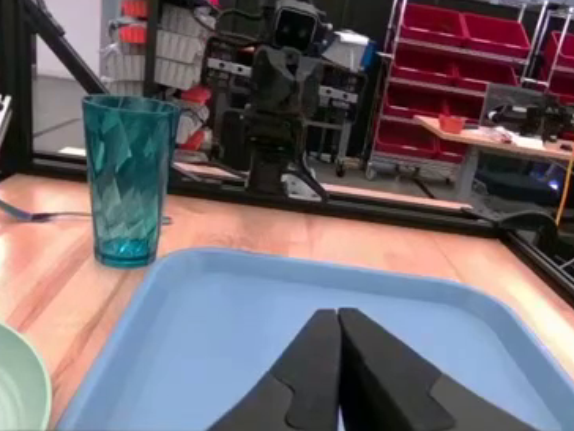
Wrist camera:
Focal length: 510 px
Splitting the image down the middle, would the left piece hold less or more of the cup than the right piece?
more
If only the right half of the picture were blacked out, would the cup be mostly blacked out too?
no
